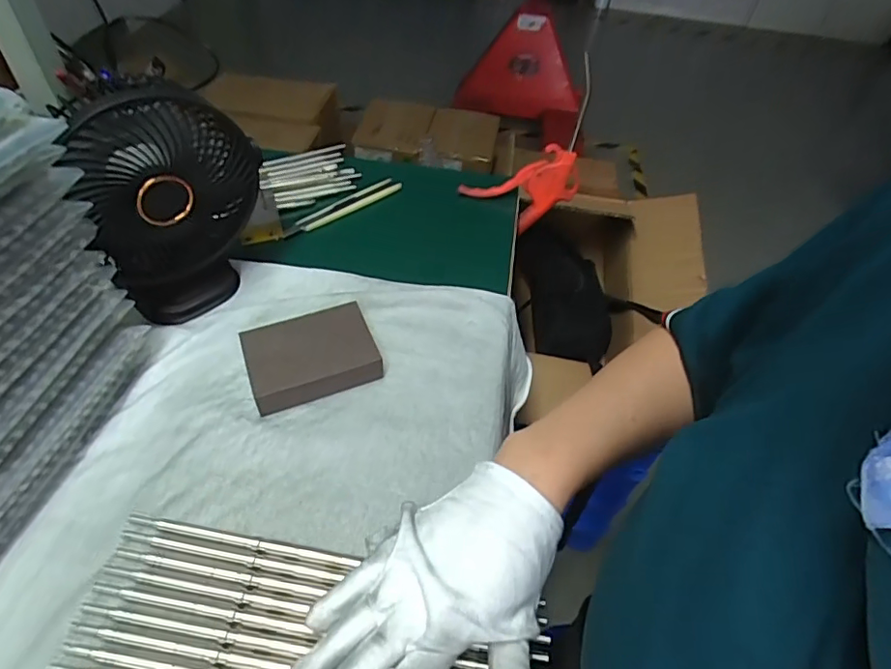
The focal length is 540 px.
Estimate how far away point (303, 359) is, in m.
0.41
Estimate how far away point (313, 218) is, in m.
0.56
